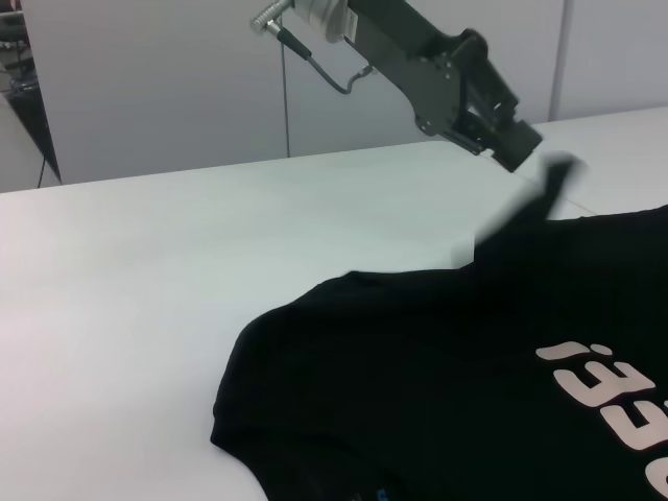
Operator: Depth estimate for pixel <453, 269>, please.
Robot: 503 millimetres.
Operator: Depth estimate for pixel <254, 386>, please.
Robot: 387 millimetres.
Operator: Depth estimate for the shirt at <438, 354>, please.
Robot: 412 millimetres.
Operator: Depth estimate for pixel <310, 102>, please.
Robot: 864 millimetres.
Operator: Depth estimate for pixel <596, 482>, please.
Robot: 316 millimetres.
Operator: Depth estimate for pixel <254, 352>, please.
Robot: 417 millimetres.
